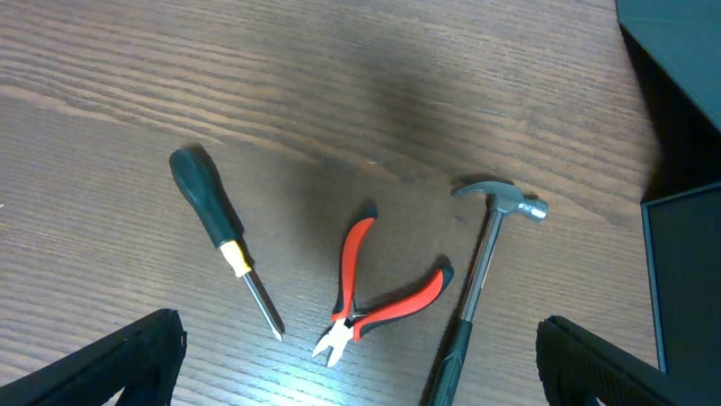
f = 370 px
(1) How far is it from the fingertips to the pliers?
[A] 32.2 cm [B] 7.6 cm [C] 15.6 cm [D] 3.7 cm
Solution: [C] 15.6 cm
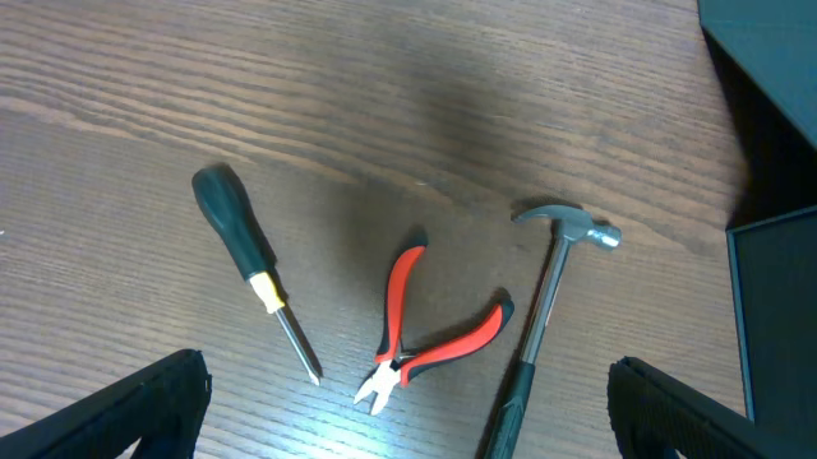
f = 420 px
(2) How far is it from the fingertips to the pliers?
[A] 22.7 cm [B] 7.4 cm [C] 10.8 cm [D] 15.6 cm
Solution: [D] 15.6 cm
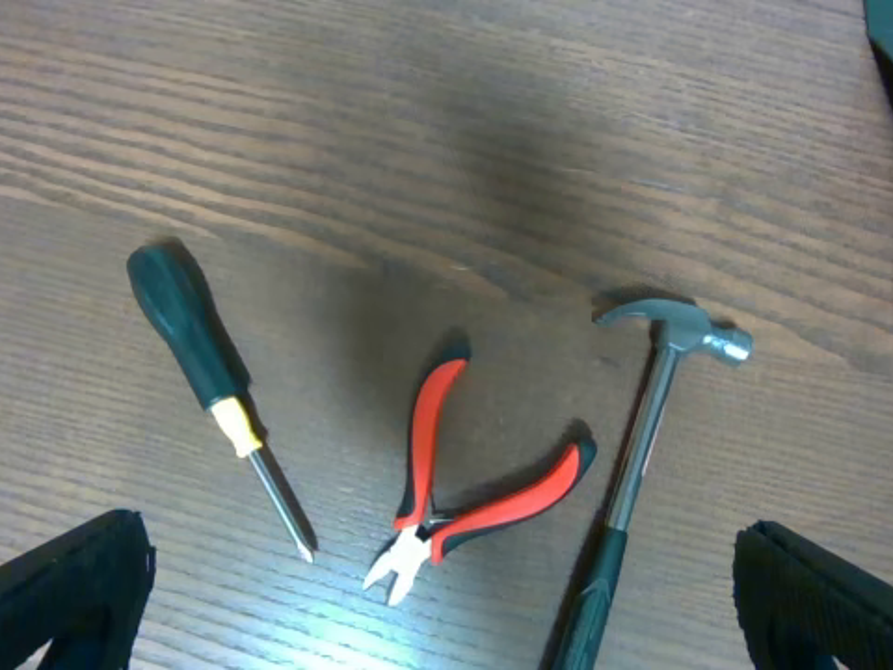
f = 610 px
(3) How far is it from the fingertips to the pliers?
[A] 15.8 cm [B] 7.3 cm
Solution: [A] 15.8 cm
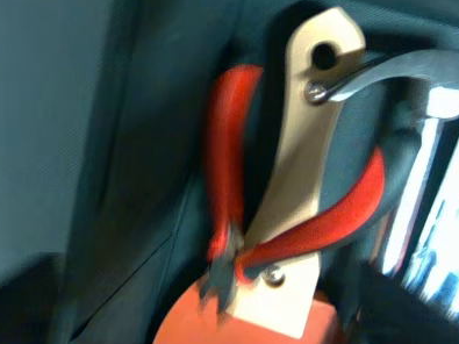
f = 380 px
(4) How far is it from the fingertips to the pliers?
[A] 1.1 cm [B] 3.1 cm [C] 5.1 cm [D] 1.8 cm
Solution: [C] 5.1 cm
